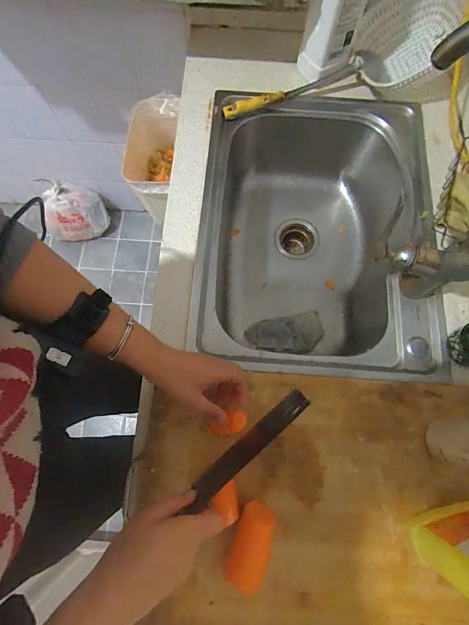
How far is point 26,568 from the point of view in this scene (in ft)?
1.613

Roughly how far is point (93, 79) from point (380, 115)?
0.782 metres

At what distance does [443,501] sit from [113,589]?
42.4cm

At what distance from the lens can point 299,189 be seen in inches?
32.04

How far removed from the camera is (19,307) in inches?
12.19

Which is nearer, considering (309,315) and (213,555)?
(213,555)

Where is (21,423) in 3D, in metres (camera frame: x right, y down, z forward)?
(-0.172, 0.090, 0.258)

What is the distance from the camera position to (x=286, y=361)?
0.528 meters

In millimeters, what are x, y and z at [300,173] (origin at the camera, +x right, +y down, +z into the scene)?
(164, -348, 799)

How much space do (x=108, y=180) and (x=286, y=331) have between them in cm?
104.2

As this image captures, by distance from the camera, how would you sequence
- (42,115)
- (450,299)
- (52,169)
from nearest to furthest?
1. (450,299)
2. (42,115)
3. (52,169)

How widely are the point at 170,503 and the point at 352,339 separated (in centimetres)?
50.6

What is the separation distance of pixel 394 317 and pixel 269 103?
49.8 centimetres

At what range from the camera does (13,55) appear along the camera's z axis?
860mm

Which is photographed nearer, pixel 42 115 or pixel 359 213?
pixel 359 213

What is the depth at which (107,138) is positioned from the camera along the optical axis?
1097mm

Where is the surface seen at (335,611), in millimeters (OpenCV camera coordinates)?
(131, 388, 414)

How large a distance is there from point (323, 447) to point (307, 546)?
0.422 feet

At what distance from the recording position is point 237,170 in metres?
0.773

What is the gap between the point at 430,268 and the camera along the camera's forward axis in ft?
1.525

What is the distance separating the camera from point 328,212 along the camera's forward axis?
0.814 metres

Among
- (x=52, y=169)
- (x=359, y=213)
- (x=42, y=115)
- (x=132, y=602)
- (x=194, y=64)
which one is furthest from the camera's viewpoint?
(x=52, y=169)

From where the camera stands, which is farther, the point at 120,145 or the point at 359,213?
the point at 120,145
